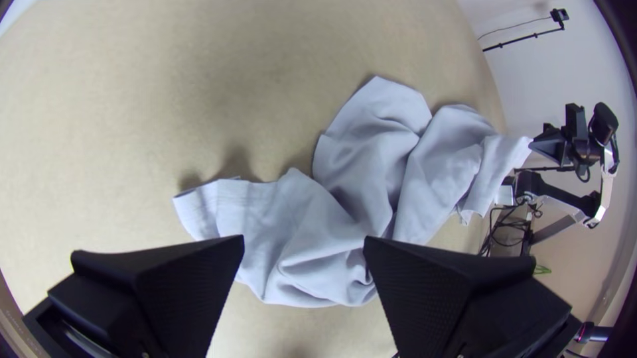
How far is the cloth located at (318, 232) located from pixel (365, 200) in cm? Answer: approx. 6.4 cm
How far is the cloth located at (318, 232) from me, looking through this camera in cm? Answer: approx. 14.4 cm
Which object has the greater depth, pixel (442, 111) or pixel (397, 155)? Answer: pixel (442, 111)
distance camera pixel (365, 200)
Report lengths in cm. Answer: approx. 18.9 cm
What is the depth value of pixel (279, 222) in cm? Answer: approx. 18.0 cm
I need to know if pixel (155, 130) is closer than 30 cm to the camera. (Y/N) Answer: Y
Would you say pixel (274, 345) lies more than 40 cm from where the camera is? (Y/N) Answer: N
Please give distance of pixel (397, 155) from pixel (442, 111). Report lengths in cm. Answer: approx. 15.4 cm
